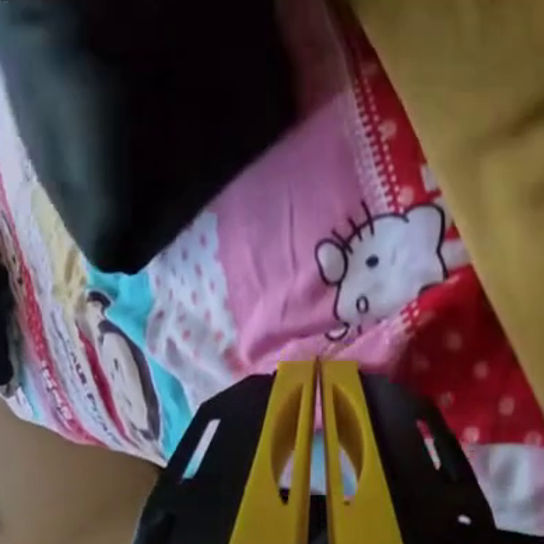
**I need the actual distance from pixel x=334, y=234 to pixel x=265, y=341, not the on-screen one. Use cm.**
About 7.6 cm.

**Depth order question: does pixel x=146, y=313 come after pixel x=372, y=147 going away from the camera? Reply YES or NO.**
YES.

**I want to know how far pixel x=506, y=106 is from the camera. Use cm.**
About 10.0 cm.

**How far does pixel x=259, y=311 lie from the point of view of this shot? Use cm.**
About 22.1 cm.

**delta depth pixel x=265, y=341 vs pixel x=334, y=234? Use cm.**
About 3.8 cm.

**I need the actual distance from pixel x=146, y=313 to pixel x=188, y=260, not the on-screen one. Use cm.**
About 8.6 cm.

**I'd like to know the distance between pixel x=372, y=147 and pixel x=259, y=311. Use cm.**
About 10.7 cm.

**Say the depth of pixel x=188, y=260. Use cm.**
About 26.2 cm.

